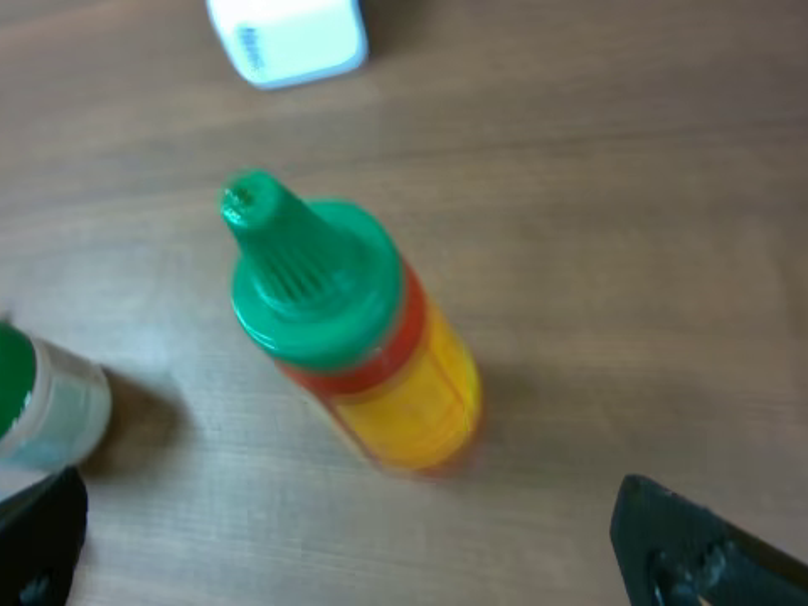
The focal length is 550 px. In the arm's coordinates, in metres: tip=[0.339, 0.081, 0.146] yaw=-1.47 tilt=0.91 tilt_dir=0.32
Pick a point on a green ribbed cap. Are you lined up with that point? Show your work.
Green ribbed cap: at (318, 270)
Where the gripper would land, going straight down: (449, 538)
Error right in the picture ≈ -0.009 m
Error up in the picture ≈ 0.050 m
Picture right, in the arm's axes = (cos(yaw), sin(yaw)) = (cos(-1.47), sin(-1.47)) = (0.101, -0.995)
Picture up, in the arm's axes = (-sin(yaw), cos(yaw)) = (0.995, 0.101)
Move = error right × picture right + error up × picture up = -0.009 × (0.101, -0.995) + 0.050 × (0.995, 0.101) = (0.049, 0.014) m
Goal = tip + move = (0.339, 0.081) + (0.049, 0.014) = (0.388, 0.095) m
Length of the move = √(0.049² + 0.014²) = 0.051 m
Lined up (within 0.02 m)? 0.051 ≥ 0.02, so no
